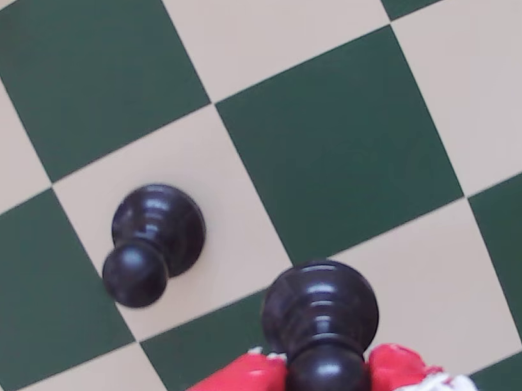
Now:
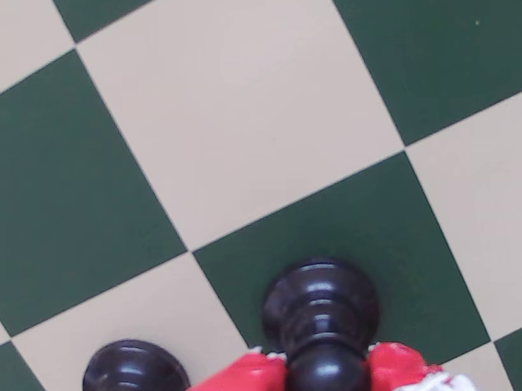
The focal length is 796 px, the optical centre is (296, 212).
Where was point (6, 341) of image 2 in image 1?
[47, 188]
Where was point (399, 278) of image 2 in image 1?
[385, 134]
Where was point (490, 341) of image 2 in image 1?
[465, 197]
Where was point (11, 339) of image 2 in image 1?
[52, 185]
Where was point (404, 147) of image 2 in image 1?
[390, 22]
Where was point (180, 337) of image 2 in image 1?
[199, 181]
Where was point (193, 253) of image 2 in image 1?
[215, 105]
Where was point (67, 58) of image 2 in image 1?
out of view
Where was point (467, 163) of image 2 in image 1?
[442, 38]
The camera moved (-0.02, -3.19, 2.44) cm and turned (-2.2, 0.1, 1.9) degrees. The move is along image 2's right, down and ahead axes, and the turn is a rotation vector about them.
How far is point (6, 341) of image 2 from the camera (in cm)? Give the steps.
Match in image 1: (47, 188)
Lens distortion: too large to triangulate
Depth by eye ≈ 12.8 cm
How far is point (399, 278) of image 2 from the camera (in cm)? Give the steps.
Match in image 1: (385, 134)
Lens distortion: small
Corrected for the turn = (385, 134) rotated by (2.2, -0.1, -1.9) degrees = (381, 100)
Disparity in y = 100 - 278 = -178 px
Pixels from centre = 100 - 212 = -112 px
Depth = (focal length · move down - pixels from centre · move ahead) / disparity = (796 · (-3.19) - (-112) · 2.44) / (-178) = (-2539.24 - (-273.28)) / (-178) = -2265.96 / (-178) = 12.7 cm
